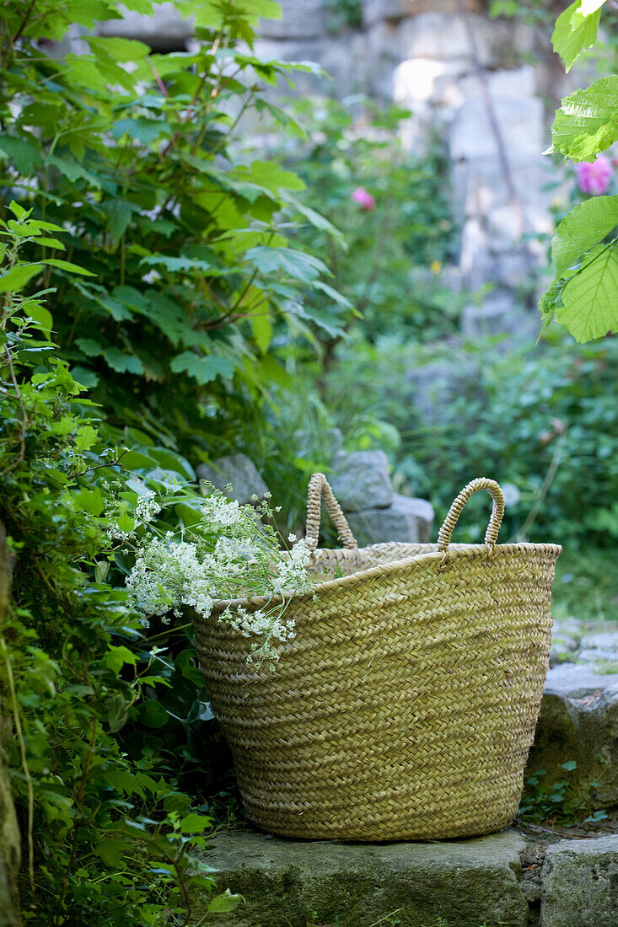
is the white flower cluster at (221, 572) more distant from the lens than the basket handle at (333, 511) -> no
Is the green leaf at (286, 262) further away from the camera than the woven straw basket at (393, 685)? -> yes
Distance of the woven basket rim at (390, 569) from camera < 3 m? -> yes
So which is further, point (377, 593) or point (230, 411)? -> point (230, 411)
